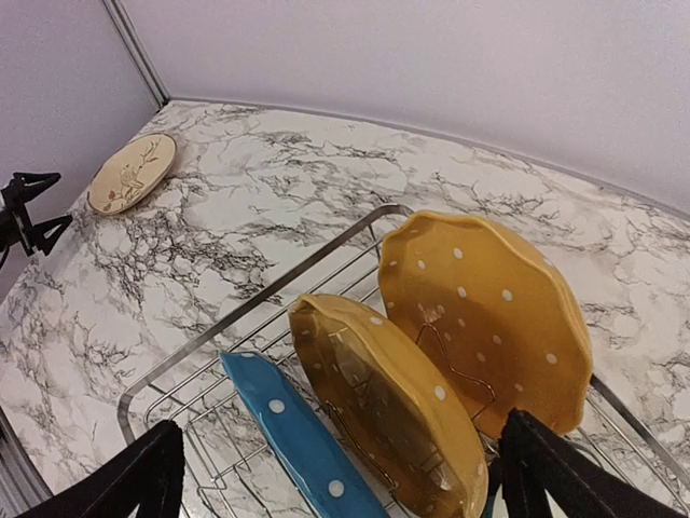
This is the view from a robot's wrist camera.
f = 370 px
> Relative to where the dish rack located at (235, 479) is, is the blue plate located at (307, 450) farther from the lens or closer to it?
Closer
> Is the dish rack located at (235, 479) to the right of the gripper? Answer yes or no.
No
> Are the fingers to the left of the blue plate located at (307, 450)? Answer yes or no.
No
